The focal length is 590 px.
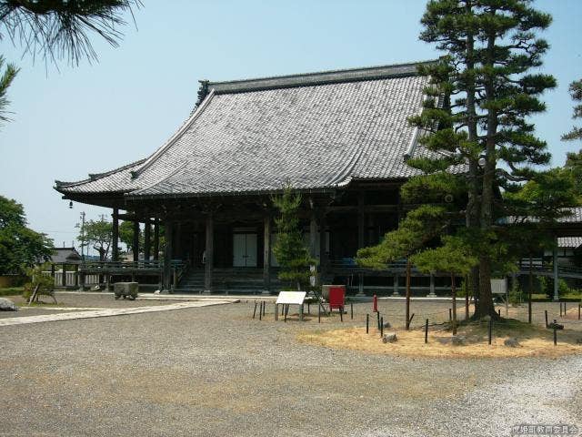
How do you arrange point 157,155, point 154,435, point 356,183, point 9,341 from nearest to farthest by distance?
1. point 154,435
2. point 9,341
3. point 356,183
4. point 157,155

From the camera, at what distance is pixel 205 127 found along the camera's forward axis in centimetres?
3061

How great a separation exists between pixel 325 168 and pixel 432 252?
11852mm

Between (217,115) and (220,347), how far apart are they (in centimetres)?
2315

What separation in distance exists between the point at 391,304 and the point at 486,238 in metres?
8.52

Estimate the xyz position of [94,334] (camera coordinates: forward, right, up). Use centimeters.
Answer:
(1134, -377, -222)

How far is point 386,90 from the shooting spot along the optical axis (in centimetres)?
2967

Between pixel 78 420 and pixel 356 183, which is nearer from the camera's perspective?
pixel 78 420

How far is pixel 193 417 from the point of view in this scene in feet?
18.6

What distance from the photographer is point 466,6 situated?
12375 millimetres

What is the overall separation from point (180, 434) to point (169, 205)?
18770 millimetres

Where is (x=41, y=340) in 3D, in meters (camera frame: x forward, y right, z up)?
(10.52, -4.43, -2.17)

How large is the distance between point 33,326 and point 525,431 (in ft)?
34.8

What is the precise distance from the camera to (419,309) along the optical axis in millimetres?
17484

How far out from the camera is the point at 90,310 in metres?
16.4

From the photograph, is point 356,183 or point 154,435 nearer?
point 154,435

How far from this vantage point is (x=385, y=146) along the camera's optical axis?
24.6m

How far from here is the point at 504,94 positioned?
39.9ft

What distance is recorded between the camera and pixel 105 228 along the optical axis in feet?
212

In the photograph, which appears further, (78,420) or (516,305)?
(516,305)

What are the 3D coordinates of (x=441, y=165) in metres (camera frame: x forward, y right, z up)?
(12.20, 3.10, 1.09)

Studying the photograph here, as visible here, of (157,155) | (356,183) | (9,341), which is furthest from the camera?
(157,155)

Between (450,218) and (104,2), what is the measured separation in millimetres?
9803
